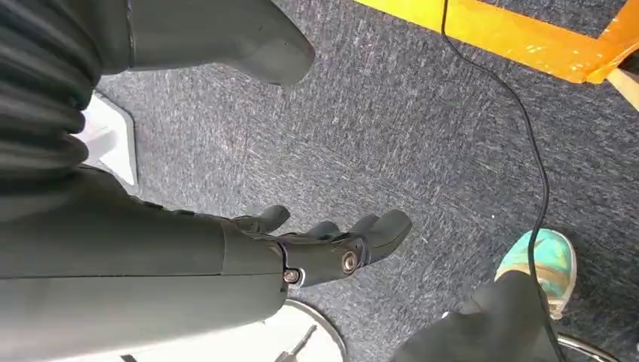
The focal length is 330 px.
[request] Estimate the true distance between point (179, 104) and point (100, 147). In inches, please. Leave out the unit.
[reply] 19.4
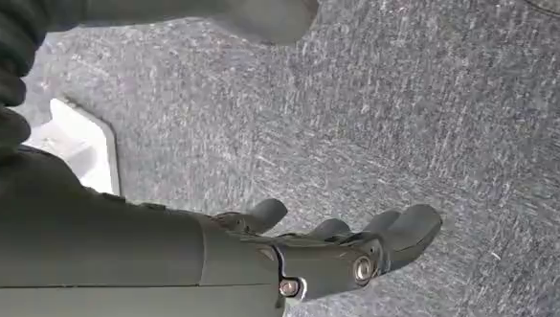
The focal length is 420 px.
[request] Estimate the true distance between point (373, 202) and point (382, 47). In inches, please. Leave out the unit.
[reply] 11.7
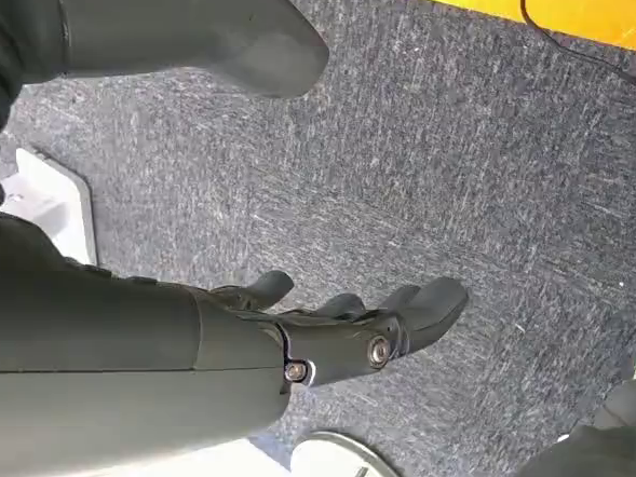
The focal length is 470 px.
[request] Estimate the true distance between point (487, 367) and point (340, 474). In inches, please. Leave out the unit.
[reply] 20.6
